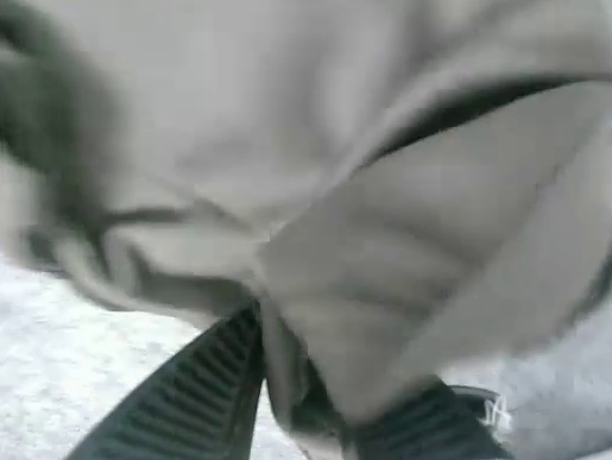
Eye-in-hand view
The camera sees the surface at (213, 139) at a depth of 0.146m.
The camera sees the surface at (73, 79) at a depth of 0.140m.
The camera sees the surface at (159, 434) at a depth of 0.086m.
